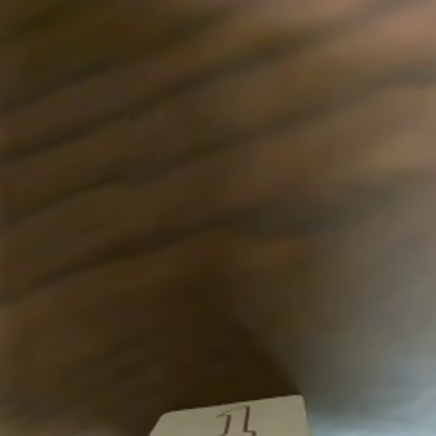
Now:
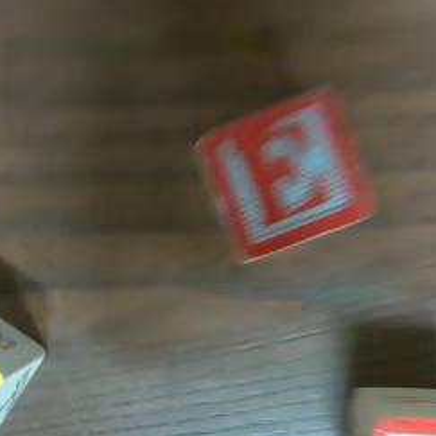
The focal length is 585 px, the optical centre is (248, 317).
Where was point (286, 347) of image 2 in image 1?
out of view
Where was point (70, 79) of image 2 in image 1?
out of view
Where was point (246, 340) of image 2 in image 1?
out of view
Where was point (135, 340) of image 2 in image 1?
out of view
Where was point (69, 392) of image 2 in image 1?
out of view
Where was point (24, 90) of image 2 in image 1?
out of view
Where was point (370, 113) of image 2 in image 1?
out of view
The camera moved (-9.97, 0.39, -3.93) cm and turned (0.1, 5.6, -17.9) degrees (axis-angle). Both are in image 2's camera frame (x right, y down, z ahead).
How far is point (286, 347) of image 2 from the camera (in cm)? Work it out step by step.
Match in image 1: out of view, so can't triangulate
Estimated depth ~ 16.2 cm
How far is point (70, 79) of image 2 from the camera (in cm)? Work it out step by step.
Match in image 1: out of view, so can't triangulate
Estimated depth ~ 15.2 cm
